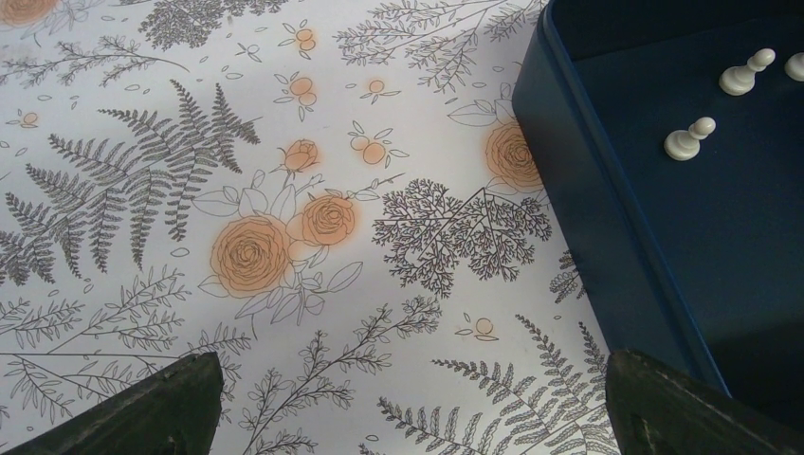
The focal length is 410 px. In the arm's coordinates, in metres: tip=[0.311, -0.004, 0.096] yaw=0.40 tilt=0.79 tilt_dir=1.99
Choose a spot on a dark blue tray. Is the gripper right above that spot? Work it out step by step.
Dark blue tray: pixel (682, 229)
Going straight down, the gripper lands at: (417, 376)
Offset right in the image ~ 0.127 m
Offset up in the image ~ 0.064 m
Image right, in the arm's axes = (cos(yaw), sin(yaw)) = (cos(0.40), sin(0.40)) = (0.921, 0.389)
Image up, in the arm's axes = (-sin(yaw), cos(yaw)) = (-0.389, 0.921)
Move = offset right * image right + offset up * image up = 0.127 * (0.921, 0.389) + 0.064 * (-0.389, 0.921) = (0.092, 0.108) m
Goal = tip + move = (0.311, -0.004) + (0.092, 0.108) = (0.403, 0.104) m
Length of the move = sqrt(0.092**2 + 0.108**2) = 0.142 m
Lined up (within 0.02 m)? 0.142 >= 0.02, so no
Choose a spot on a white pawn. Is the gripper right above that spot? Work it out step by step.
White pawn: pixel (738, 76)
Going straight down, the gripper lands at: (417, 376)
Offset right in the image ~ 0.170 m
Offset up in the image ~ 0.144 m
Image right, in the arm's axes = (cos(yaw), sin(yaw)) = (cos(0.40), sin(0.40)) = (0.921, 0.389)
Image up, in the arm's axes = (-sin(yaw), cos(yaw)) = (-0.389, 0.921)
Move = offset right * image right + offset up * image up = 0.170 * (0.921, 0.389) + 0.144 * (-0.389, 0.921) = (0.101, 0.199) m
Goal = tip + move = (0.311, -0.004) + (0.101, 0.199) = (0.412, 0.195) m
Length of the move = sqrt(0.101**2 + 0.199**2) = 0.223 m
Lined up (within 0.02 m)? 0.223 >= 0.02, so no
